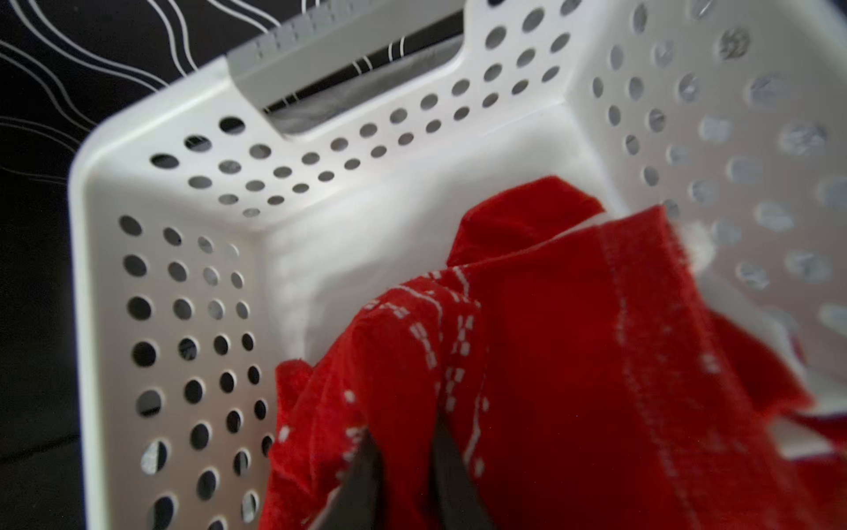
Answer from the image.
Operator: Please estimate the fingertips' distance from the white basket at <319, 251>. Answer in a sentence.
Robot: Measured from the fingertips, the white basket at <319, 251> is 10 centimetres away.
